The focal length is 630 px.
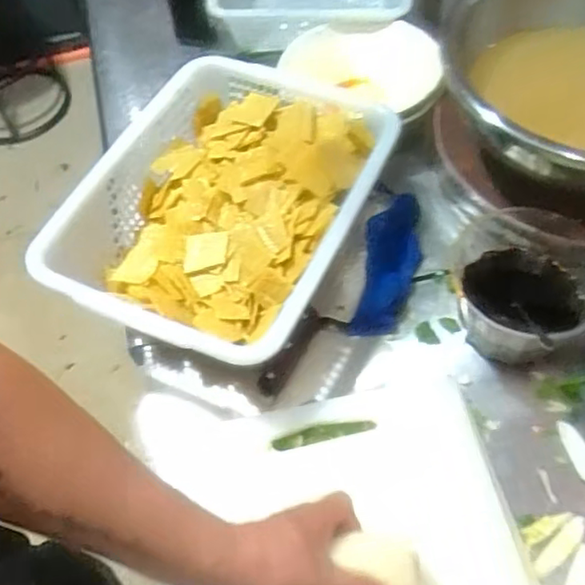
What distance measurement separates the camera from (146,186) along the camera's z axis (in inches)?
31.24

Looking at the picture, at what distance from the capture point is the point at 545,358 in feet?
2.230

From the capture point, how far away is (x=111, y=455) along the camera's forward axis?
399 mm

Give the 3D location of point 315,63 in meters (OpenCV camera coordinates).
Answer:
(0.033, -0.323, 0.907)

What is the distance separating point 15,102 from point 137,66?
1.310 metres

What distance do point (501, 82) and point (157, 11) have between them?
590 millimetres

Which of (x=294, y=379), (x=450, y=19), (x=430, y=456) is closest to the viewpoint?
(x=430, y=456)

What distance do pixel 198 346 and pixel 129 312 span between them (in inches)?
3.03

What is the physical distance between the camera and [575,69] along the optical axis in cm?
78.2

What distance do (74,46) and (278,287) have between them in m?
1.795

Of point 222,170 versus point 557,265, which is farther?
point 222,170

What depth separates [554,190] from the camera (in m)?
0.701

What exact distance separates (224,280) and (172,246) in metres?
0.080

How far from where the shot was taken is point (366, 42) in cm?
90.7

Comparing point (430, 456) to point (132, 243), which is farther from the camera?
point (132, 243)

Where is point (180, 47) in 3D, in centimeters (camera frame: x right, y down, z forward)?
(-17.3, -37.9, 100.3)

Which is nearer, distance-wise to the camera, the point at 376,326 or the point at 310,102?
the point at 376,326

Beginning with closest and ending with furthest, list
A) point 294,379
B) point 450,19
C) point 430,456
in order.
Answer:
point 430,456 < point 294,379 < point 450,19

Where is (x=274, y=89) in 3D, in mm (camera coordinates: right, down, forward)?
(-21, -249, 788)

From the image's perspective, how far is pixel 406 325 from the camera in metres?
0.713

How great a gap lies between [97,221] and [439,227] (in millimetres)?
409

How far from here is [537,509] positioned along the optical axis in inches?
23.21

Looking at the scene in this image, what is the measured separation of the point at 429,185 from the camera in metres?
0.830
